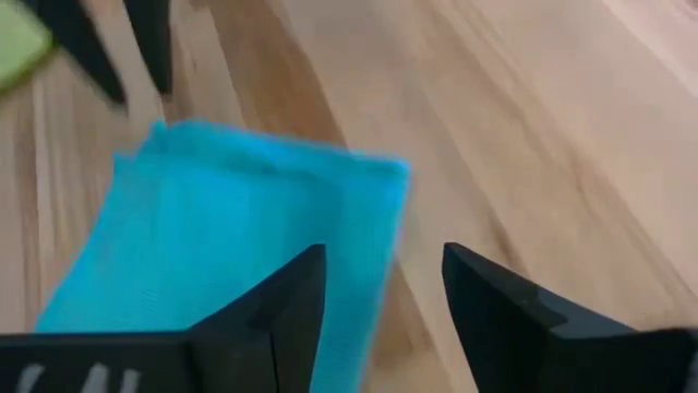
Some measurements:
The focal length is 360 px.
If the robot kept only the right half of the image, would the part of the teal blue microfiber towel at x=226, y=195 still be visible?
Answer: no
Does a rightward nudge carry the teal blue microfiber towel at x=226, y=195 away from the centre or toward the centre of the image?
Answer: toward the centre
